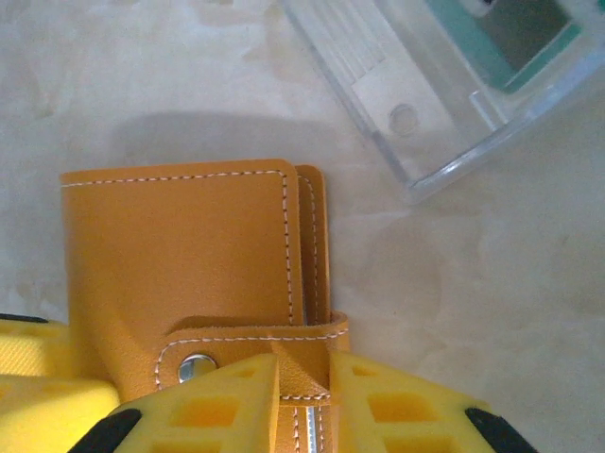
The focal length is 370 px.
If the teal card located at (506, 33) were pushed to the left in the image, would it end up nearer the photo's centre?
yes
Suppose a depth-based mist overlay is applied to the picture. Which of the teal card located at (506, 33) or the snap located at (198, 366) would be hidden less by the mist?
the teal card
To bring the snap located at (198, 366) horizontally closer to the teal card located at (506, 33), is moving it rightward in the image the wrong way?
no
Nudging the snap located at (198, 366) so it sits further from the image's vertical centre line means moving it which way, left or right?
left
